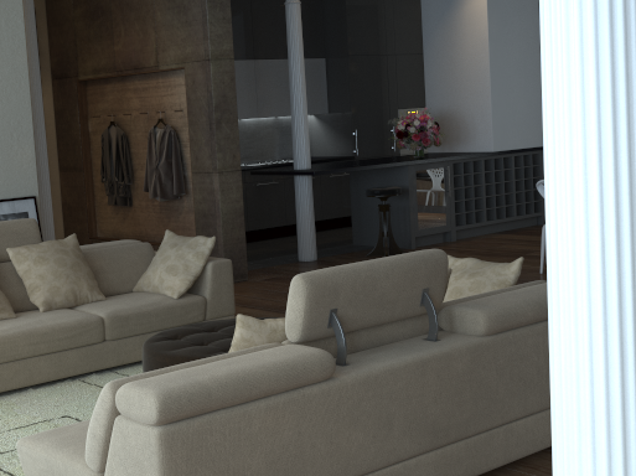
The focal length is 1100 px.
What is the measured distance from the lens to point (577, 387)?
1658mm

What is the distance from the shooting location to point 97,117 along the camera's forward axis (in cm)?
1142

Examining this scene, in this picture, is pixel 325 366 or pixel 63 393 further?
pixel 63 393

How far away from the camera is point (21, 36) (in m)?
8.53

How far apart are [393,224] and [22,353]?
6.17 m

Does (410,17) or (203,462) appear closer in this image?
(203,462)

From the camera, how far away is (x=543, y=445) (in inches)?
184

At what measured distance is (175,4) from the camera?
1004cm

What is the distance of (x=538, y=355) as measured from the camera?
4.63 meters

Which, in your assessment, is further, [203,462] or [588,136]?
[203,462]

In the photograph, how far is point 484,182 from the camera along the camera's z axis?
489 inches

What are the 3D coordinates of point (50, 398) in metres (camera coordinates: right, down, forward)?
(-1.50, 0.90, 6.12)

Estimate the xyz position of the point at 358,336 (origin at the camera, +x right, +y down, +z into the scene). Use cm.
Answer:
(16, 38, 430)

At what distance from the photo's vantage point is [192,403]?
3451mm

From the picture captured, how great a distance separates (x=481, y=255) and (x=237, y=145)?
271 centimetres

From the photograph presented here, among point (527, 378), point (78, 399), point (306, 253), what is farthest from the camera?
point (306, 253)

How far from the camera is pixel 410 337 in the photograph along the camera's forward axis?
452cm

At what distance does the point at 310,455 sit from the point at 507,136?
926 centimetres

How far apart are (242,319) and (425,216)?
7881 mm

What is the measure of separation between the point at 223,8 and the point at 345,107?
448 centimetres

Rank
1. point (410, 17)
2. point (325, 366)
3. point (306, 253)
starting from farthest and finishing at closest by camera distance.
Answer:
point (410, 17)
point (306, 253)
point (325, 366)

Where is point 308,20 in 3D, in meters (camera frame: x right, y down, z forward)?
(-0.13, -2.78, 14.03)

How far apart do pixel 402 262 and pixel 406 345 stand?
334 millimetres
